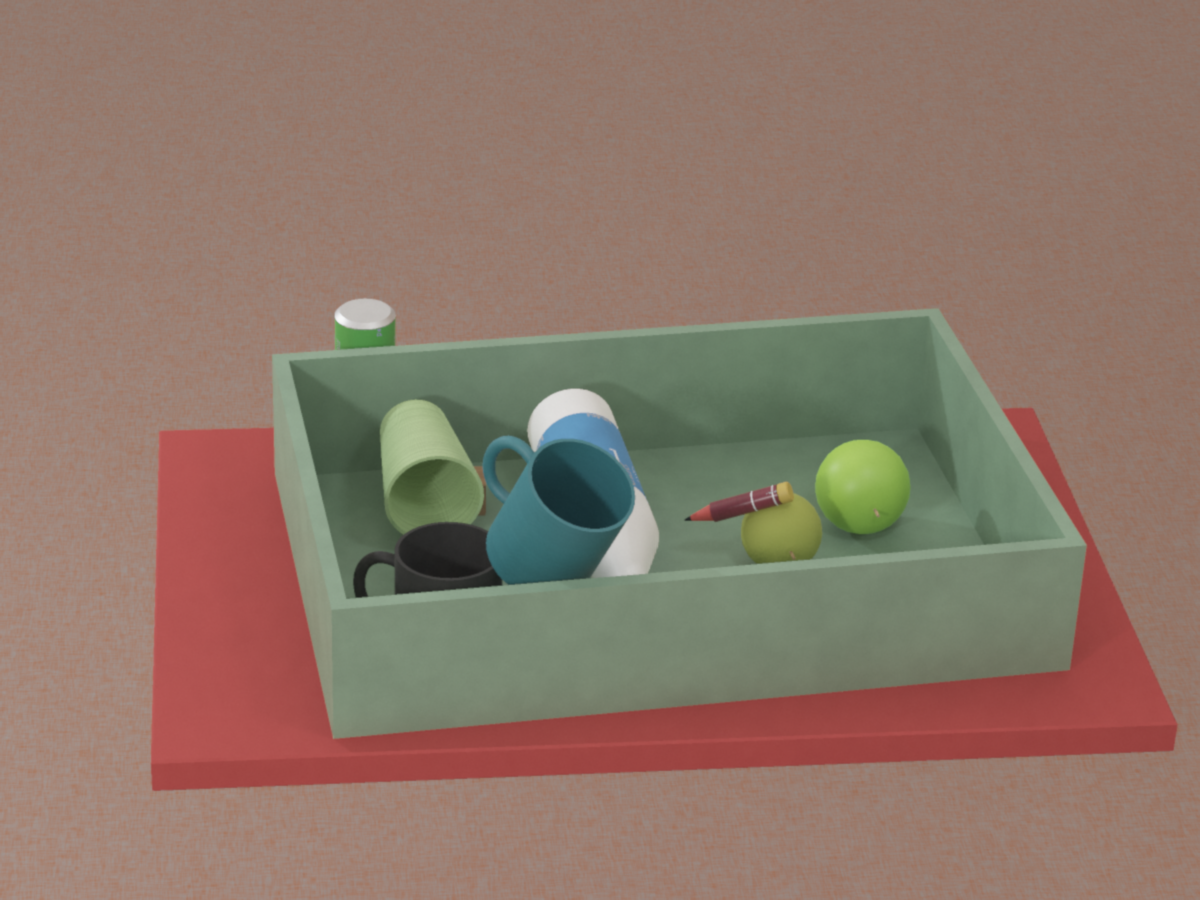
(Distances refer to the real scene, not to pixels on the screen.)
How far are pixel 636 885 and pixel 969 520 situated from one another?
0.819m

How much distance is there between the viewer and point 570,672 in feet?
7.872

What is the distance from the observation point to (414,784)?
347.8 centimetres

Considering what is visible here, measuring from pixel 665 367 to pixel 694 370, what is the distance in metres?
0.027

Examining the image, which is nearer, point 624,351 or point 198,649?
point 198,649

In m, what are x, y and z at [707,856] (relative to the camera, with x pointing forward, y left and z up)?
(3.383, -0.118, -0.446)

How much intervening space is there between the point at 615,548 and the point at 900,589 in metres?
0.235

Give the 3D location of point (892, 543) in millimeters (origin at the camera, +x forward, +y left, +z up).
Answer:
(2650, -251, -80)

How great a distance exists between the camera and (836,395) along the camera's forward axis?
9.133ft

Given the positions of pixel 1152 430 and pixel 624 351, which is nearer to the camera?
pixel 624 351

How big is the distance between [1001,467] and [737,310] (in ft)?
6.244

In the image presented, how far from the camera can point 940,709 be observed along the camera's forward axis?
244.7cm

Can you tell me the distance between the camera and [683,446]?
2.778 metres

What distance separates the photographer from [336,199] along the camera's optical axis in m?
4.744

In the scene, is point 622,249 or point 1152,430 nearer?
point 1152,430

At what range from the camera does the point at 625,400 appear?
2.741 m

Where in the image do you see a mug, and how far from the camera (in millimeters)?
(568,494), 2445 millimeters

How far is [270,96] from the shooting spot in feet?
16.610
